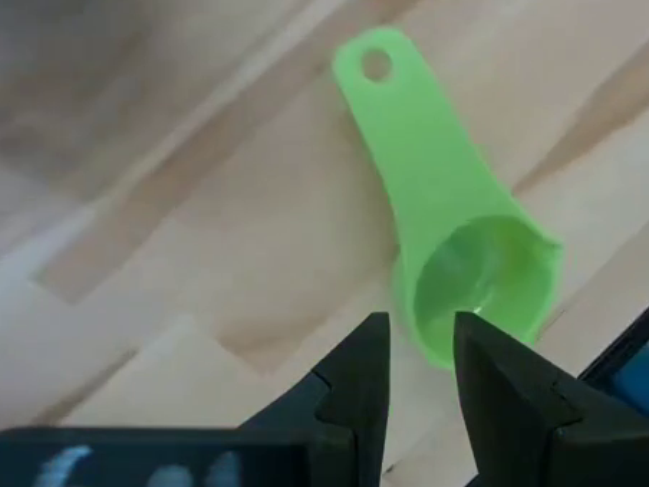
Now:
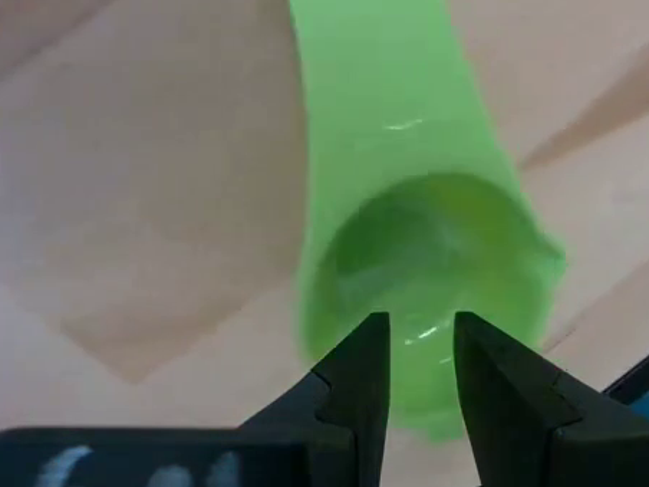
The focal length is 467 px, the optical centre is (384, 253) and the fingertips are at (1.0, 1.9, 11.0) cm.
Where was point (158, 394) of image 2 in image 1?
[280, 382]
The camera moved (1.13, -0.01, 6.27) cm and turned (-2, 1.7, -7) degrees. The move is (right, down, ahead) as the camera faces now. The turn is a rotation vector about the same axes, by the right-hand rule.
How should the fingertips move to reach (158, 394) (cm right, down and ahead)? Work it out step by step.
Match in image 1: (280, 382)
Lens distortion: small
Without the rotation = (280, 382) rotated by (2, -1.7, 7) degrees = (252, 351)
Shift in x = 252 − 158 = 94 px
Pixels from centre = 252 − 384 = -132 px
Depth = (focal length × move right − pixels from centre × move ahead) / shift = (467 × 1.13 − (-132) × 6.27) / 94 = (527.71 − (-827.64)) / 94 = 1355.35 / 94 = 14.4 cm
Right of the camera = (x − centre x) × depth / focal length = (158 − 384) × 14.4 / 467 = -7.0 cm
Down from the camera = (y − centre y) × depth / focal length = (394 − 253) × 14.4 / 467 = 4.3 cm
From the fingertips = (right, down, depth) − fingertips = (-7.0, 4.3, 14.4) − (1.0, 1.9, 11.0) = (-8.0, 2.4, 3.4) cm
Is that point where the fingertips would close? no
